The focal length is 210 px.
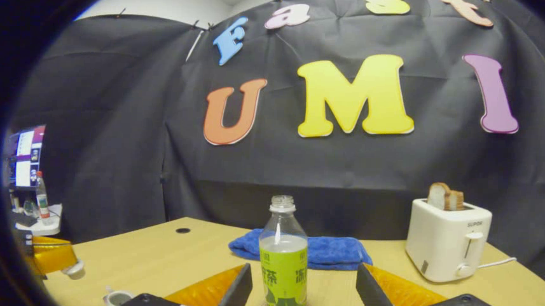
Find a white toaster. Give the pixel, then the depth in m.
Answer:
(447, 240), 0.217 m

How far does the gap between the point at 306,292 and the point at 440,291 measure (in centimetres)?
26.3

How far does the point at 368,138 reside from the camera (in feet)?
1.778

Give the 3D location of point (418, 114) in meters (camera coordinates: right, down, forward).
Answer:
(0.403, -0.141, 0.465)

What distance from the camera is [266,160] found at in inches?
27.73

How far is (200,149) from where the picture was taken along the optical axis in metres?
0.906

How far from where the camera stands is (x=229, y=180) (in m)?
0.777

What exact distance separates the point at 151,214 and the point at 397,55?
1.381m

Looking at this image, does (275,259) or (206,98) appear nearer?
(275,259)

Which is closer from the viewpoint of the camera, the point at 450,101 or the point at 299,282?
the point at 299,282

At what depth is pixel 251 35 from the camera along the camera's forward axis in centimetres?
95.5

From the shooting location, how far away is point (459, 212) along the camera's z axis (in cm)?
23.5

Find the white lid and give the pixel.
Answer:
(74, 269)

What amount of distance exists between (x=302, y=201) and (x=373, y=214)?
22.4 centimetres

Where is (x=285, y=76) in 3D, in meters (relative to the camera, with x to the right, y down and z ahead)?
(0.039, -0.343, 0.752)

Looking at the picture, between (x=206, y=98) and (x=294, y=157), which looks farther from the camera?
(x=206, y=98)

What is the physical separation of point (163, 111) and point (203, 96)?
12.63 inches

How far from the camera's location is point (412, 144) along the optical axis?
1.528 ft

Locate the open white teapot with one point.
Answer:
(117, 298)

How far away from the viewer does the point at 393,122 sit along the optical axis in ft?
1.665

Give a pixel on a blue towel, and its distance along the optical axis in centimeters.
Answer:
(337,253), 39.1 centimeters

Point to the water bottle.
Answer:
(282, 272)
